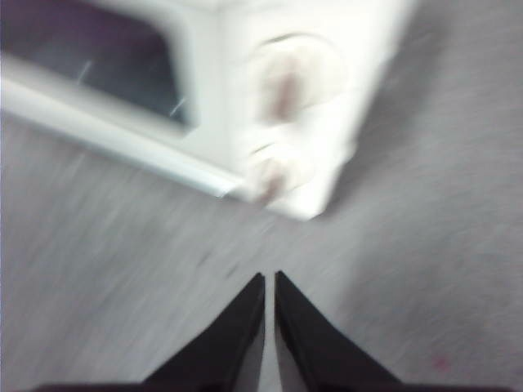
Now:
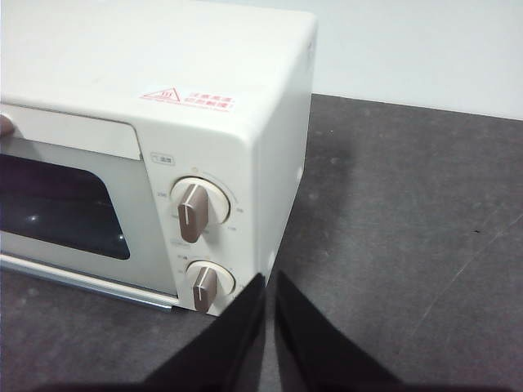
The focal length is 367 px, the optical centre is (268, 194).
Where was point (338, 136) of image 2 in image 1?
[431, 10]
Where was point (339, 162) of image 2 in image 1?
[428, 43]
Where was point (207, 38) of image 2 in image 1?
out of view
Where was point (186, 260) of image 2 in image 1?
[256, 140]
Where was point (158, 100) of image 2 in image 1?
out of view
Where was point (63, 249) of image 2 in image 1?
[118, 109]
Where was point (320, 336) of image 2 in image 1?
on the gripper
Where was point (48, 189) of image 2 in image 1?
[102, 35]
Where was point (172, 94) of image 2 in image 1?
out of view
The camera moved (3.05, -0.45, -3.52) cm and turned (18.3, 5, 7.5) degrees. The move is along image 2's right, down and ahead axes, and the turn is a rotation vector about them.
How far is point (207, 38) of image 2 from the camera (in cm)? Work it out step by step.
Match in image 1: out of view, so can't triangulate
Depth by eye ≈ 27.0 cm
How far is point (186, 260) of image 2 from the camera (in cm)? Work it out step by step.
Match in image 1: (256, 140)
Lens distortion: small
With the camera's turn undone = (256, 140) rotated by (-18.3, -5, -7.5) degrees = (224, 262)
Disparity in x = 224 − 186 = 38 px
Pixels from centre = 224 − 268 = -44 px
Depth = (focal length × move right − pixels from centre × move ahead) ÷ disparity = (367 × 3.05 − (-44) × (-3.52)) ÷ 38 = (1119.35 − 154.88) ÷ 38 = 964.47 ÷ 38 = 25.4 cm
